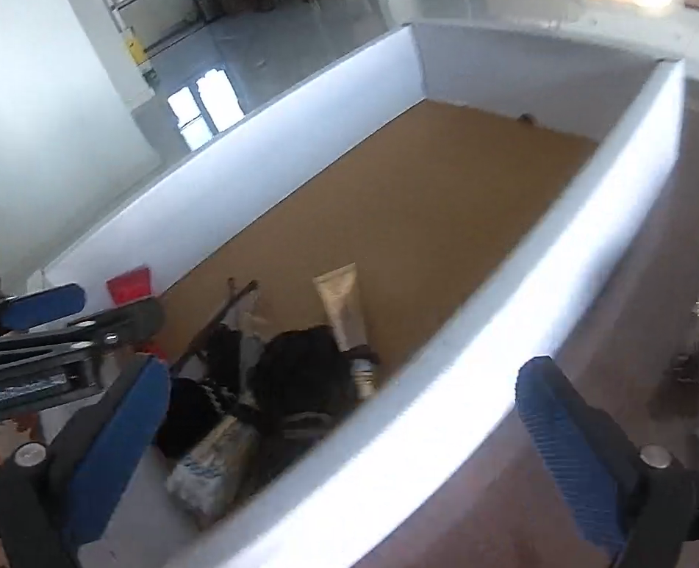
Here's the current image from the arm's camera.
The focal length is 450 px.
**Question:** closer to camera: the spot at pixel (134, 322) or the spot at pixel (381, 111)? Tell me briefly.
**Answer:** The spot at pixel (134, 322), it seems.

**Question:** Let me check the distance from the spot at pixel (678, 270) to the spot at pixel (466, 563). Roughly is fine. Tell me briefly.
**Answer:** Roughly 232 mm.

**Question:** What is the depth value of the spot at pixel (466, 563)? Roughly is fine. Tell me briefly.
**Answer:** About 193 mm from the camera.

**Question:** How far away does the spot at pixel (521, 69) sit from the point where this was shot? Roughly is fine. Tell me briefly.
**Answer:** Roughly 385 mm.

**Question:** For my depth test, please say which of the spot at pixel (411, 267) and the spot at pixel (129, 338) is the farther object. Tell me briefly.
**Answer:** Probably the spot at pixel (411, 267).

